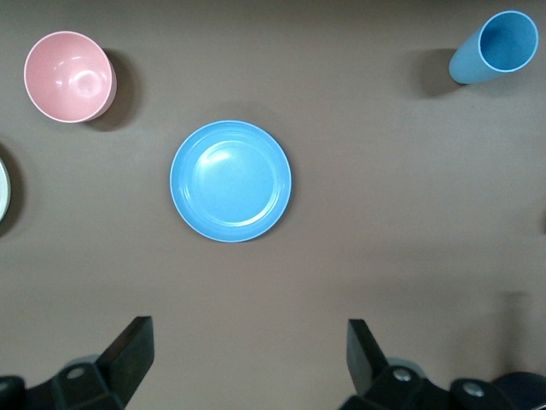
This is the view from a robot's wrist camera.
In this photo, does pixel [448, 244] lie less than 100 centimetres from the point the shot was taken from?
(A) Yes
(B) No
(A)

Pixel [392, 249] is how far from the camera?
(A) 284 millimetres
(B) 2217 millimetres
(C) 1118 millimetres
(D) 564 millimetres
(D)

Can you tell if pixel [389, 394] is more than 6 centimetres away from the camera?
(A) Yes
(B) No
(A)

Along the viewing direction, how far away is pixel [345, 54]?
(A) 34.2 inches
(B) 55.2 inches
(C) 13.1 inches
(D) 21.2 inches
(D)

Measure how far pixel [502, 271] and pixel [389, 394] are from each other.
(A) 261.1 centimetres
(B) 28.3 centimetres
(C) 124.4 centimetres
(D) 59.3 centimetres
(D)

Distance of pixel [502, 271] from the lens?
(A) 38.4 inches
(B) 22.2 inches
(B)

